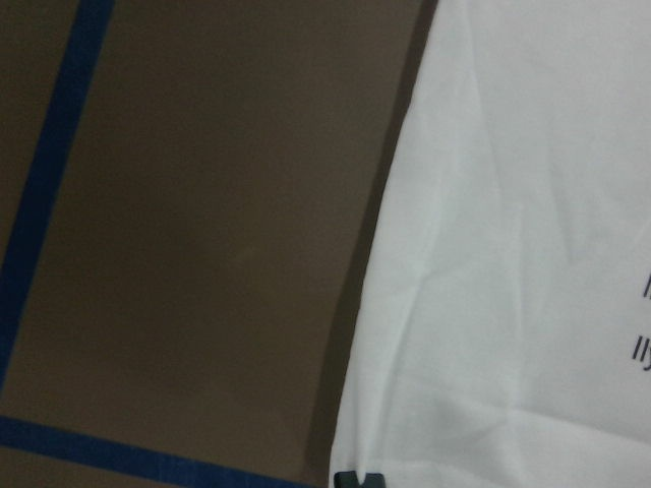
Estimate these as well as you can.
Find the distance between the point at (276,264) and the point at (466,226). In centimetres, please. Answer: Around 6.8 cm, point to point.
I'd like the distance from the camera to the point at (349,293). In centimetres, please. Answer: 16.2 cm or so.
In three-dimensional space, how far apart are the point at (107,180) and the point at (428,269), in centimetres? Answer: Close to 11.1 cm.
How much distance lies between the point at (196,235) and the point at (349,293), point to point, in centimetres? Answer: Just about 5.5 cm.
From where this photo was taken, how far away is the point at (196,235), in centimetres? Answer: I'd say 15.6 cm.
What depth would a depth sensor at the camera report for the point at (466,226), in centimetres? Answer: Around 16.7 cm.
depth from camera for the point at (428,269)
In centimetres, please. Answer: Roughly 16.6 cm from the viewpoint.
